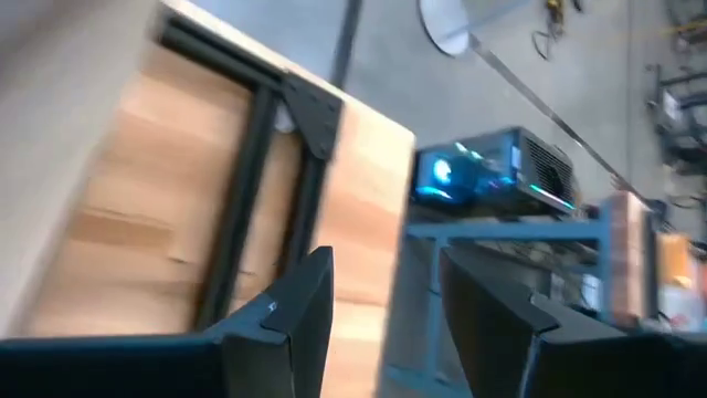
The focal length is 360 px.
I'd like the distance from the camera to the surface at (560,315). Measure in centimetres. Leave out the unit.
6.5
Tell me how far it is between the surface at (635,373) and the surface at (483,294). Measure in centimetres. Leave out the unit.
3.6
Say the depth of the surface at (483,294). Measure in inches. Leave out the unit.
3.0
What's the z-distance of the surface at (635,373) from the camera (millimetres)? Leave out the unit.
41
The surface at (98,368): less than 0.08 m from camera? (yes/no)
yes
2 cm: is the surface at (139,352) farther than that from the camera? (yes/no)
yes
